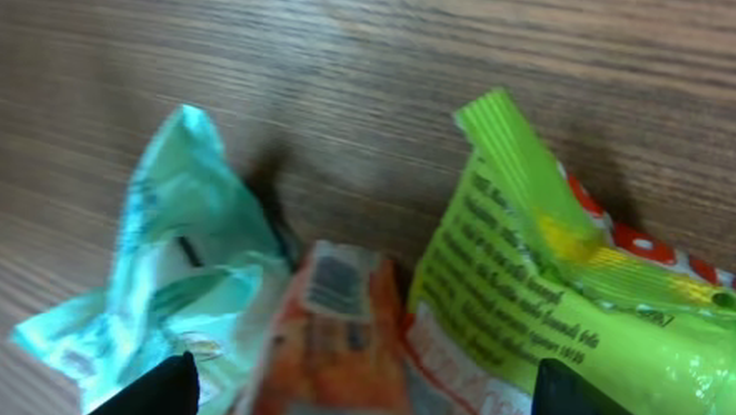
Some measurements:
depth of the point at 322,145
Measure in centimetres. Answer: 16.5
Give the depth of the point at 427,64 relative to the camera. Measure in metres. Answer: 0.149
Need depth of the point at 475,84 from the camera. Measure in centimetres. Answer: 14.4
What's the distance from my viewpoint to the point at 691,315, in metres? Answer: 0.088
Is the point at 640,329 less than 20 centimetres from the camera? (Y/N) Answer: Y
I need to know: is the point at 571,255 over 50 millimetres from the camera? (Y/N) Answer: Y
